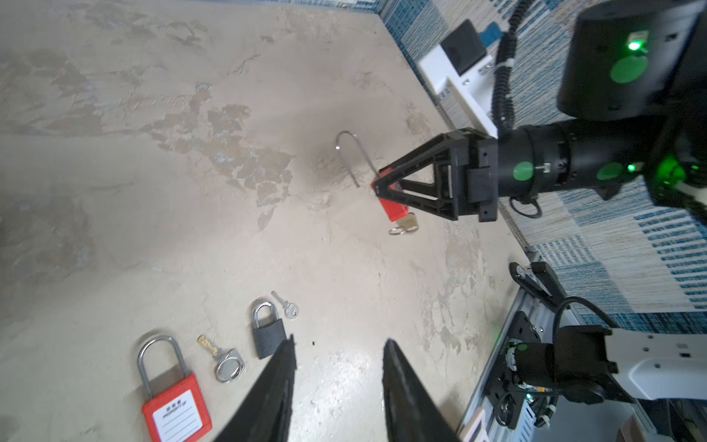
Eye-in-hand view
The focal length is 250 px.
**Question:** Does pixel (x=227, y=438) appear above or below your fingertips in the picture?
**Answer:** Below

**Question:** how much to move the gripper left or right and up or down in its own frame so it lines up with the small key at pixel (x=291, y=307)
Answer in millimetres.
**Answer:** 55 mm left, 138 mm down

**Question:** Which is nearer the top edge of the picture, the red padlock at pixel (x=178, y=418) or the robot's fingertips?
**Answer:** The robot's fingertips

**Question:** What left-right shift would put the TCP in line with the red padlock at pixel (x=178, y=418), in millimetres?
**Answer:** 130 mm left

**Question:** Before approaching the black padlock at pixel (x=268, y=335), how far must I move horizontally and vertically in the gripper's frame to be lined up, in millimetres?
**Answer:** 72 mm left, 137 mm down

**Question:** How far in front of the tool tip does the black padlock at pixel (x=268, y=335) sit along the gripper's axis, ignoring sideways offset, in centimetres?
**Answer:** 12.0 cm

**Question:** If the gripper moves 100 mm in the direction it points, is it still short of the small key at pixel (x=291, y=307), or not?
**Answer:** Yes

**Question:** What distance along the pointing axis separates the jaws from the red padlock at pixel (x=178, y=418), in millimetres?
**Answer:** 51 mm

